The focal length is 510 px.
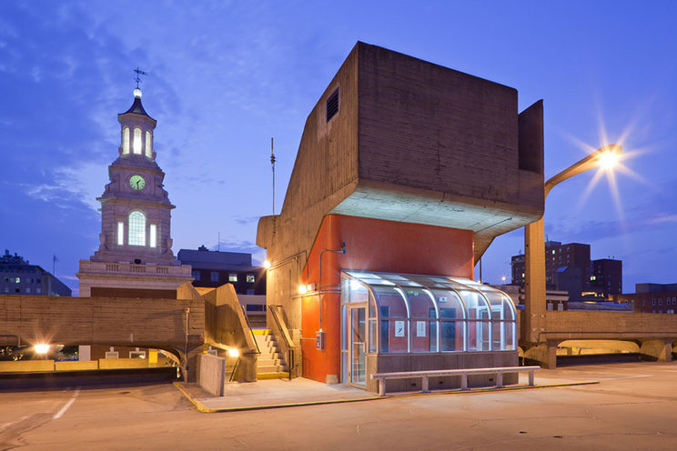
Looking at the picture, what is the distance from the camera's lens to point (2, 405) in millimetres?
15094

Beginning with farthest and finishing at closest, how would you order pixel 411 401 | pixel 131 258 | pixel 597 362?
pixel 131 258 > pixel 597 362 > pixel 411 401

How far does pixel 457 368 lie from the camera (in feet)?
59.9

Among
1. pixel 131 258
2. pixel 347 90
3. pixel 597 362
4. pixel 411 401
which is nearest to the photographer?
pixel 411 401

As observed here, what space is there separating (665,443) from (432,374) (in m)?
7.53

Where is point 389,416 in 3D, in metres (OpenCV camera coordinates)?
(1.26, 4.79, 12.70)

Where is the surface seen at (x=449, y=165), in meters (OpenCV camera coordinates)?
(4.22, -2.28, 19.41)

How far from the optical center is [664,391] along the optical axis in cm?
1775

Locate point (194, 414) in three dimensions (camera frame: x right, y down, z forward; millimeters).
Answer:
(-3745, 4903, 13195)

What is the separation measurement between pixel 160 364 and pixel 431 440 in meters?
27.5

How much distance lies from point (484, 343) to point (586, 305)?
59.9 meters

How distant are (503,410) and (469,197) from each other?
8.52m

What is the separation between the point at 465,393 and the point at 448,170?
807 cm

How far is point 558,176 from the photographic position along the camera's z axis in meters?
23.6

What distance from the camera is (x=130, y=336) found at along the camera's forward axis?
18.8m

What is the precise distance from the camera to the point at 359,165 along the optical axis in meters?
17.5

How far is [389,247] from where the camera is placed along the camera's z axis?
68.1ft

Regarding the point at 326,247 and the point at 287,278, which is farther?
the point at 287,278

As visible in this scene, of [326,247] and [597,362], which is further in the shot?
[597,362]

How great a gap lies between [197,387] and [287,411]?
575 centimetres

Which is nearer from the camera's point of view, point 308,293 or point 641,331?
point 308,293

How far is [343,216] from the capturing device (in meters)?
20.0

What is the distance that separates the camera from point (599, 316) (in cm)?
2881
